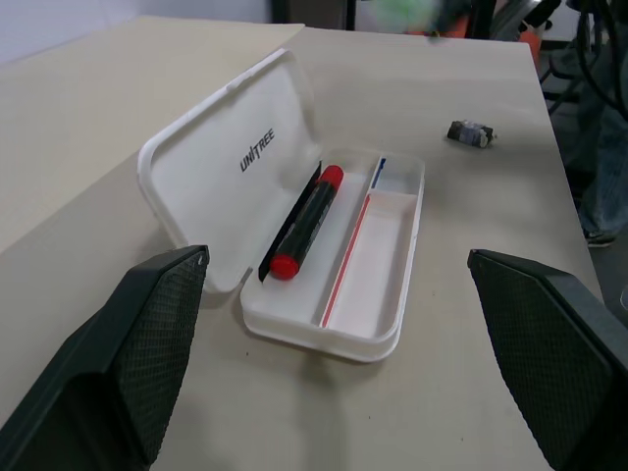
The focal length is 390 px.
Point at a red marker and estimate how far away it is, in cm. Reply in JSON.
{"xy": [288, 257], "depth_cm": 21.8}
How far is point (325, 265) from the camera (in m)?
0.241
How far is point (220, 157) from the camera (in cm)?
20.4
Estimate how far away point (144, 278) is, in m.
0.075
